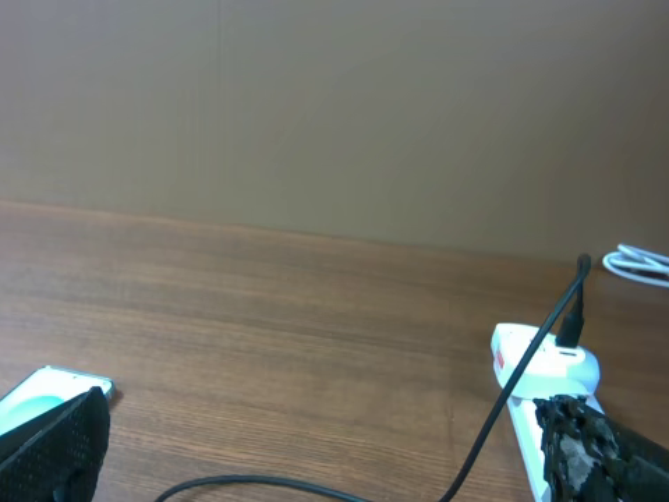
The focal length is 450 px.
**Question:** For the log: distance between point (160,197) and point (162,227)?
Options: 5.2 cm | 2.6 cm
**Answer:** 5.2 cm

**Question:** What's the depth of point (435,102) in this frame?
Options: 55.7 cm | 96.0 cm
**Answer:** 55.7 cm

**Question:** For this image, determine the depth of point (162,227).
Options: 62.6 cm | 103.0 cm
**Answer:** 62.6 cm

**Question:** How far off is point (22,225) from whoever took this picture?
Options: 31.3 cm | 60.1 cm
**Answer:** 60.1 cm

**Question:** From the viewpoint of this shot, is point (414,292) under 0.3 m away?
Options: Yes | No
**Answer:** No

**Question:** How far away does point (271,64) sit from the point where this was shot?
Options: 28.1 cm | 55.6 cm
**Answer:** 55.6 cm

